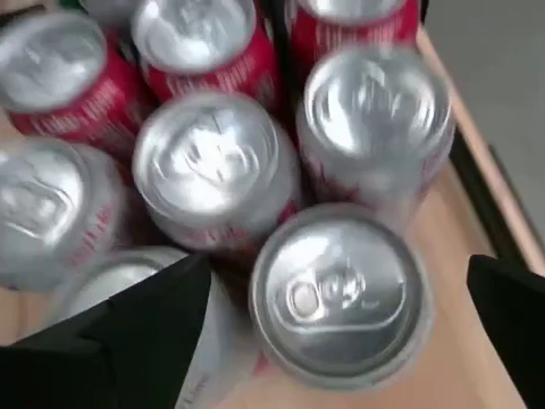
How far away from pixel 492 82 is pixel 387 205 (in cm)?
149.6

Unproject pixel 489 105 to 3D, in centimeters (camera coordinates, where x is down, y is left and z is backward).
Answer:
(-37.3, -81.4, -129.5)

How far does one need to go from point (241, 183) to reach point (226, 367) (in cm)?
6.7

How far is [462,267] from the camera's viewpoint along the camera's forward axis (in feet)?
1.16

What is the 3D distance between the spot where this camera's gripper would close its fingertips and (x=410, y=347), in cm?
3.2

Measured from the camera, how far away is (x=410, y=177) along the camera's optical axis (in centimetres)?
13.1

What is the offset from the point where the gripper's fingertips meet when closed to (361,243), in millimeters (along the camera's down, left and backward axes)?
(-6, -8, -16)

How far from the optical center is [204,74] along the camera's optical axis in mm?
155

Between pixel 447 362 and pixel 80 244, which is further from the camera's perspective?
pixel 447 362

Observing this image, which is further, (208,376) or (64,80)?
(64,80)

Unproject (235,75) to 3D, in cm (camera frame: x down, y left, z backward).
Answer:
(-5.4, 1.5, -15.7)

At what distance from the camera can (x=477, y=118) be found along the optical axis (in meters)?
1.28

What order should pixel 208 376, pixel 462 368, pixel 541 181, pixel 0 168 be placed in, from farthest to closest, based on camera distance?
pixel 541 181
pixel 462 368
pixel 0 168
pixel 208 376

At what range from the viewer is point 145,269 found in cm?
13.0

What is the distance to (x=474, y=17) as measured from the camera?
1.44 m

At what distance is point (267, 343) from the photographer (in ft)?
0.40

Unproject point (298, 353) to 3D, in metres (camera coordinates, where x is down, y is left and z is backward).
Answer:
(0.048, -0.008, -0.117)

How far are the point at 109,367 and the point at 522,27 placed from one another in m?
1.83

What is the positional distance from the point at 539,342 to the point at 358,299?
0.05 meters

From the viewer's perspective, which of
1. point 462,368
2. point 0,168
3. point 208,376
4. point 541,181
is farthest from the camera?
point 541,181

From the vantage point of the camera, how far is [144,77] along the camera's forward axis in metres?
0.17

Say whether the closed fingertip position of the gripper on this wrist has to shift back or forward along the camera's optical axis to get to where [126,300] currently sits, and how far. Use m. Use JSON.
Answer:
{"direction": "back", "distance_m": 0.031}

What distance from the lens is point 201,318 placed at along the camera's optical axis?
100 mm

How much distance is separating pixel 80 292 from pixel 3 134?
50.6 centimetres

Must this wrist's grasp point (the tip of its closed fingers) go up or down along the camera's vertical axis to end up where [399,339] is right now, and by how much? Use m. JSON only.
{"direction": "down", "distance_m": 0.023}

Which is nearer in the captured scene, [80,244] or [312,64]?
[80,244]

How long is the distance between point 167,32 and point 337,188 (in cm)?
10.0
